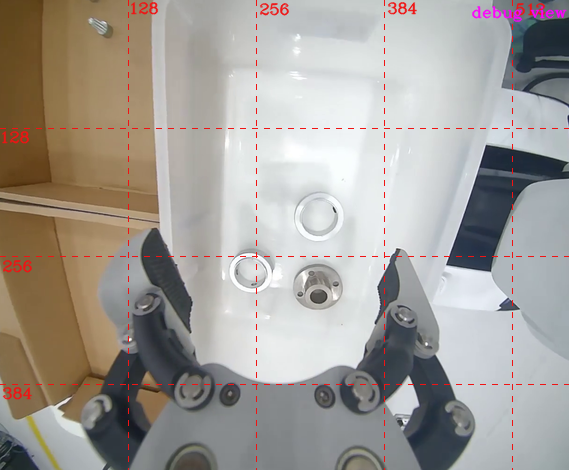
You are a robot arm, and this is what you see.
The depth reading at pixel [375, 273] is 25 cm.
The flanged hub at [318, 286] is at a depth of 24 cm.
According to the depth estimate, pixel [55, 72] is 21 cm from the camera.
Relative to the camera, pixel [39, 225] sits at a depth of 25 cm.
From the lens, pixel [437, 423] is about 6 cm away.
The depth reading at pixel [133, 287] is 8 cm.
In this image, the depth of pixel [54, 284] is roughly 27 cm.
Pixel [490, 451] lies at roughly 134 cm from the camera.
